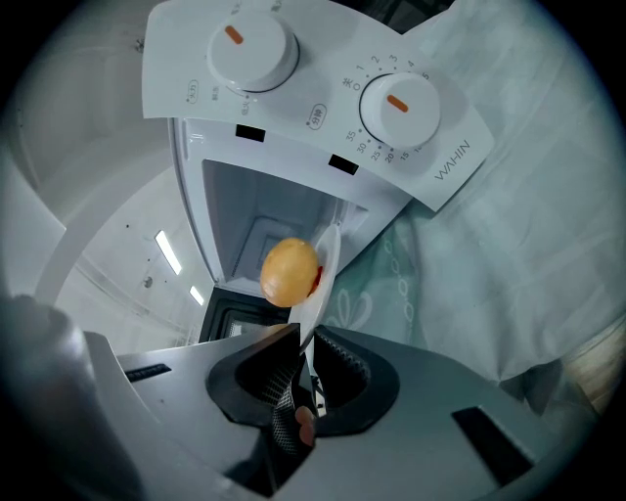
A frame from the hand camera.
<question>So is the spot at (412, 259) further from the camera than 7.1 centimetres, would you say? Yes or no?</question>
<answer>Yes</answer>
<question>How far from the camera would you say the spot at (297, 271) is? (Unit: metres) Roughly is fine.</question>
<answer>Approximately 0.14 metres</answer>
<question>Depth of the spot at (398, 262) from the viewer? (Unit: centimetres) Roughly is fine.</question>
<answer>Approximately 15 centimetres</answer>
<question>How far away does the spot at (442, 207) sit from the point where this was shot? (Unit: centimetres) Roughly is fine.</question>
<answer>Approximately 11 centimetres</answer>
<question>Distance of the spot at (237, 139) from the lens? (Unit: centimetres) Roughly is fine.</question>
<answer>Approximately 9 centimetres</answer>
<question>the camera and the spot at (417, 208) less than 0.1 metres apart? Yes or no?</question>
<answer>No</answer>
